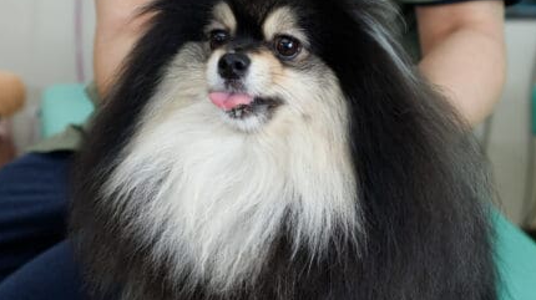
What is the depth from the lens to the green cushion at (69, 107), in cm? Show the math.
Edge pixels: (57, 84), (57, 135)
Actual size across the view ≈ 12.7 cm
Size in pixels = 135 - 84 = 51 px
Focal length ≈ 960 px
Distance from the camera = focal length * actual size / size in pixels = 960 * 12.7 / 51 = 239.1 cm
